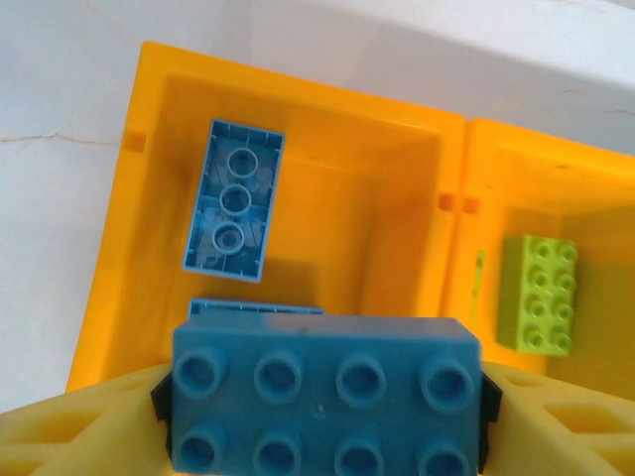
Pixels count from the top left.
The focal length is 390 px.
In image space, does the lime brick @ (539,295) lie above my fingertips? Yes
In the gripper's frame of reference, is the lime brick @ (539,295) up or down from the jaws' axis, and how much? 0.048 m down
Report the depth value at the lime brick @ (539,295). 0.211 m
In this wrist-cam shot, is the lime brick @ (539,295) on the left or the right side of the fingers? Right
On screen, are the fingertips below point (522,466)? No
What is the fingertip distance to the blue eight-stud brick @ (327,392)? 0.017 m
